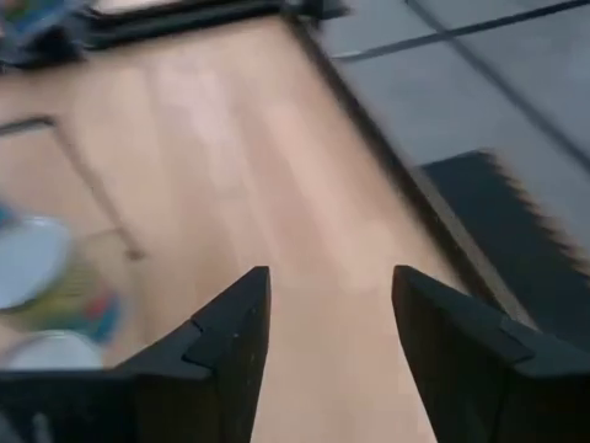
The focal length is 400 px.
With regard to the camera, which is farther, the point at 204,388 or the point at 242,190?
the point at 242,190

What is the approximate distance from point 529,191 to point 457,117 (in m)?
0.451

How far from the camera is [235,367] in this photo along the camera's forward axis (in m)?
0.068

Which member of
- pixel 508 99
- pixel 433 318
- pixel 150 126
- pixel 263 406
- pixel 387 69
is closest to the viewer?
pixel 433 318

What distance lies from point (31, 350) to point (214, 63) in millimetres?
490

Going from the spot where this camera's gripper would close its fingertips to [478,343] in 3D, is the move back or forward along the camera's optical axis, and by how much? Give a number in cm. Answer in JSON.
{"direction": "back", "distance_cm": 4.2}

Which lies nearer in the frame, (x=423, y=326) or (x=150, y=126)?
(x=423, y=326)

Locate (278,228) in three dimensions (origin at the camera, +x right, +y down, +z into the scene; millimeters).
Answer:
(-18, 7, 434)

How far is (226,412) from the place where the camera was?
0.211ft

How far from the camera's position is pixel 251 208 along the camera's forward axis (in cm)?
44.9

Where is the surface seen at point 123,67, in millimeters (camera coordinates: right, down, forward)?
(-257, -231, 600)

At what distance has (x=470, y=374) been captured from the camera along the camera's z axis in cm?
7.0

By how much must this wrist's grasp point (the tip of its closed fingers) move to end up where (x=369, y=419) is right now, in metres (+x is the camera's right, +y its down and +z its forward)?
(0.050, 0.143, 0.218)

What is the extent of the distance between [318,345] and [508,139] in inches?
64.38

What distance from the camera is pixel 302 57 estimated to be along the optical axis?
0.607 metres

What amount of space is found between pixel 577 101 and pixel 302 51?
1763mm

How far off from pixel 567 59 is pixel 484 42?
403 millimetres

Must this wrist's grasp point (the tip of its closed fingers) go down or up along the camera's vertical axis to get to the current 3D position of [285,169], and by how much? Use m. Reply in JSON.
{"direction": "up", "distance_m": 0.081}

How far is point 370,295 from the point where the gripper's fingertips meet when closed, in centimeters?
29.2

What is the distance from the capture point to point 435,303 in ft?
0.273

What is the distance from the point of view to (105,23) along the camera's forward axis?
0.634 metres

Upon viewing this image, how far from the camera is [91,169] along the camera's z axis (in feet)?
1.588

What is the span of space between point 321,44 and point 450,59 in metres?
1.661

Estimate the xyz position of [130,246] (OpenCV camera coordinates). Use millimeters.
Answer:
(-172, 26, 422)

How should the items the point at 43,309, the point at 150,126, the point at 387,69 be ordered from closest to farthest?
the point at 43,309, the point at 150,126, the point at 387,69

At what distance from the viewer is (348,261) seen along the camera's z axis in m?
0.410

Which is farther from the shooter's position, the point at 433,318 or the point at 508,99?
the point at 508,99
